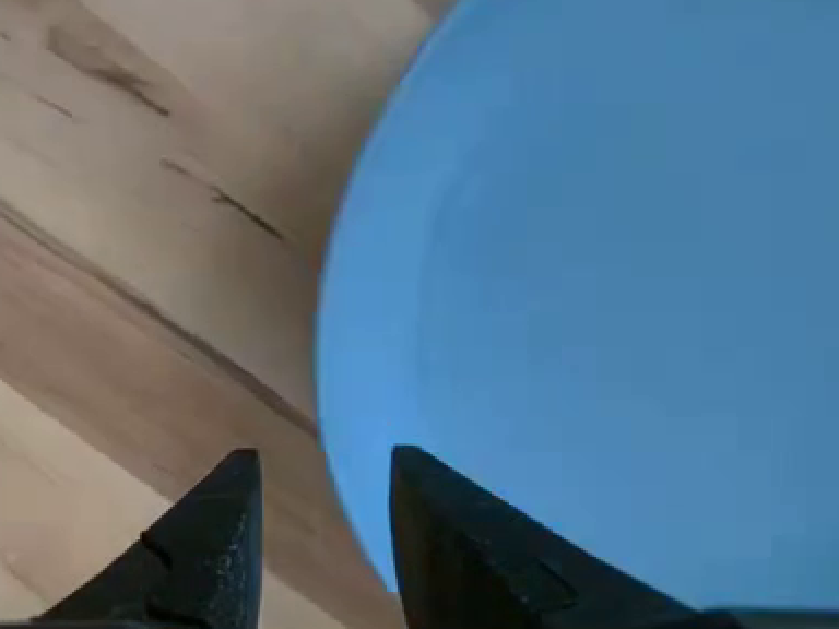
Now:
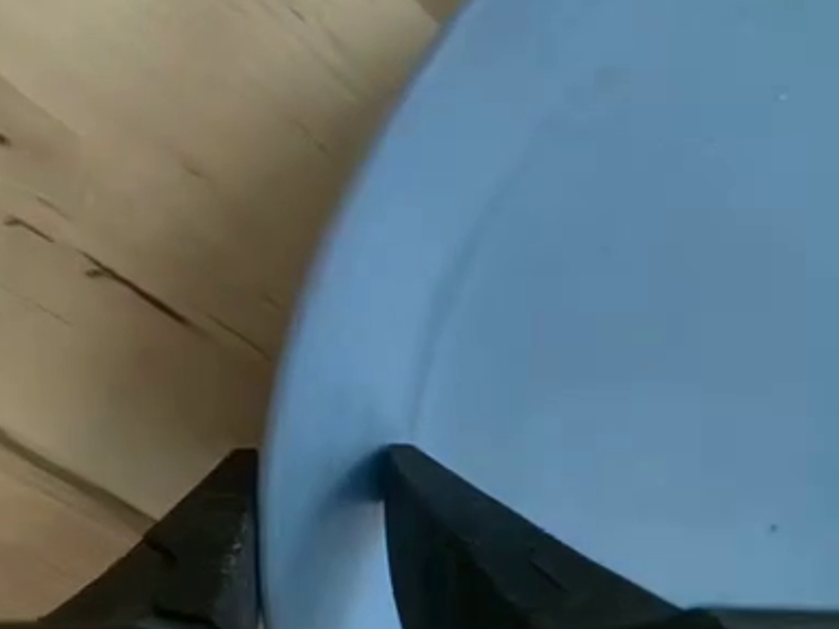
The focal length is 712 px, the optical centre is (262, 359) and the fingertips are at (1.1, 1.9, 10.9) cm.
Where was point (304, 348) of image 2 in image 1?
[334, 271]
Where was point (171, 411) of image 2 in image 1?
[265, 297]
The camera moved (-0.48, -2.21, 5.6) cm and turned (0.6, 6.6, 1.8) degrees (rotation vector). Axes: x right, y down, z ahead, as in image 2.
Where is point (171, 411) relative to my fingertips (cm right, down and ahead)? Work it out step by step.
In image 1: (265, 297)
Lens distortion: small
With the camera's turn undone = (265, 297) rotated by (-0.6, -6.6, -1.8) degrees = (181, 305)
Shift in y = 305 − 411 = -106 px
Pixels from centre = 305 − 359 = -54 px
Depth = (focal length × move down − pixels from centre × move ahead) / shift = (712 × (-2.21) − (-54) × 5.6) / (-106) = (-1573.52 − (-302.4)) / (-106) = -1271.12 / (-106) = 12.0 cm
Right of the camera = (x − centre x) × depth / focal length = (171 − 262) × 12.0 / 712 = -1.5 cm
Down from the camera = (y − centre y) × depth / focal length = (411 − 359) × 12.0 / 712 = 0.9 cm
Offset = (right, down, depth) − fingertips = (-1.5, 0.9, 12.0) − (1.1, 1.9, 10.9) = (-2.6, -1.0, 1.1) cm
Would the fingertips close on that exact spot? maybe
